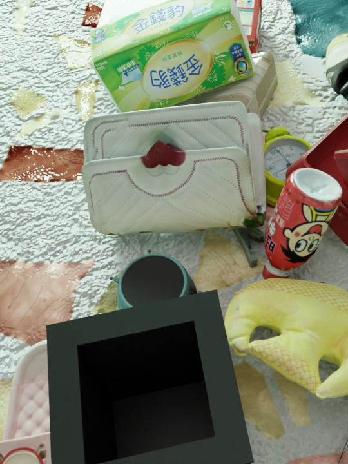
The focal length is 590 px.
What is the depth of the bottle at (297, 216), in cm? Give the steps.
Edge pixels: (318, 169), (268, 278)
Actual size ≈ 13.0 cm
Apparent size = sqrt((318 - 268)^2 + (278 - 169)^2) = 120 px
Distance from the camera = focal length * actual size / apparent size = 590 * 13.0 / 120 = 63.9 cm
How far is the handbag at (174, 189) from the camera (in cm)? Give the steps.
Edge pixels: (82, 167), (263, 167)
Actual size ≈ 20.9 cm
Apparent size = 263 - 82 = 181 px
Distance from the camera = focal length * actual size / apparent size = 590 * 20.9 / 181 = 68.1 cm
